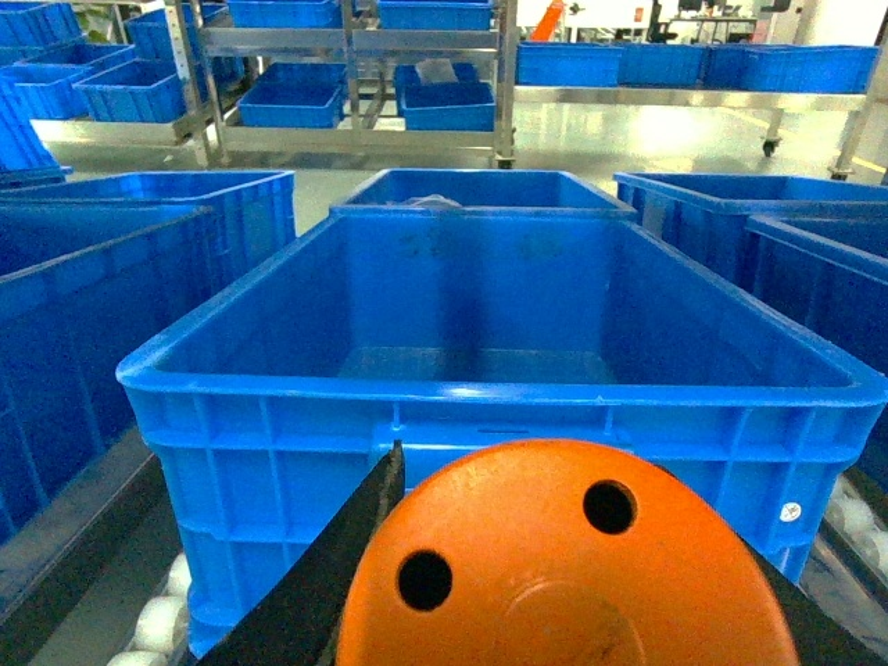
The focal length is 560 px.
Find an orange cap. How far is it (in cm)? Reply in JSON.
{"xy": [555, 569], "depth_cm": 6.2}
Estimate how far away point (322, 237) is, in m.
0.521
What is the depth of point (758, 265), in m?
0.596
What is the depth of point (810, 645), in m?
0.061
